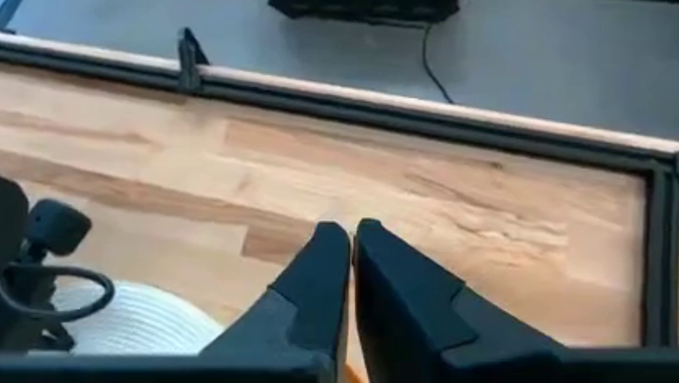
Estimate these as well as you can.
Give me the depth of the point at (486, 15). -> Roughly 1.484 metres.
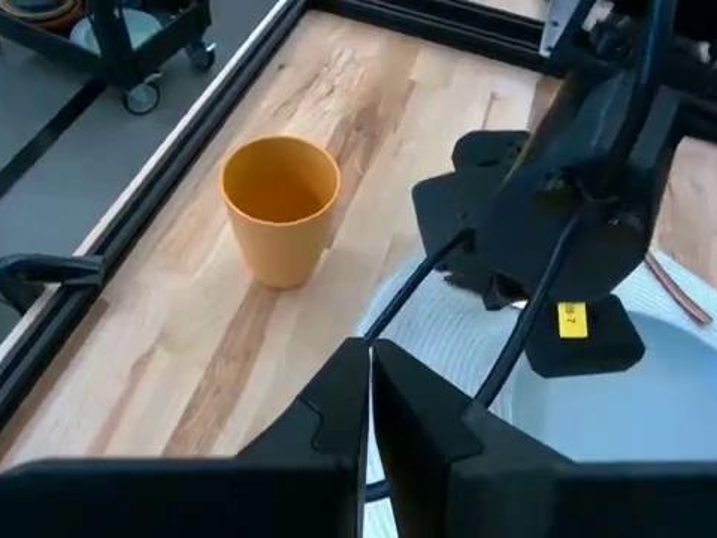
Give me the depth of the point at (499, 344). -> Roughly 0.384 metres.
